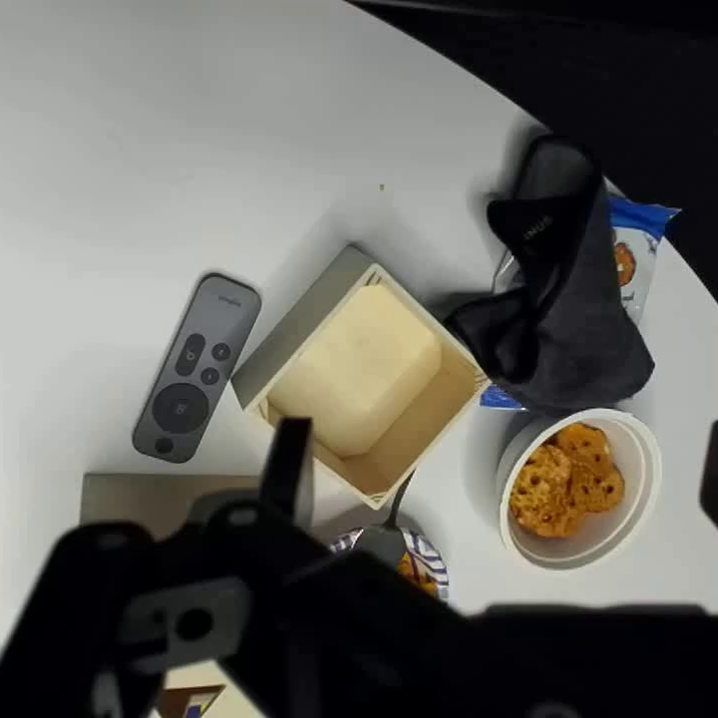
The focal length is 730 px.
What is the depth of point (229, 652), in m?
0.116
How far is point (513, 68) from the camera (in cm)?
129.0
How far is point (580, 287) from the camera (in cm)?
52.6
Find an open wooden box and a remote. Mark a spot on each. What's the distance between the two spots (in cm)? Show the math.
Open wooden box: pixel (301, 325), depth ≈ 50.7 cm
Remote: pixel (197, 370), depth ≈ 52.3 cm
Difference across the image ≈ 8.2 cm
Depth difference = 52.3 - 50.7 = 1.6 cm
Straight-line distance = √(difference across the image² + depth difference²) = √(8.2² + 1.6²) = 8.4 cm
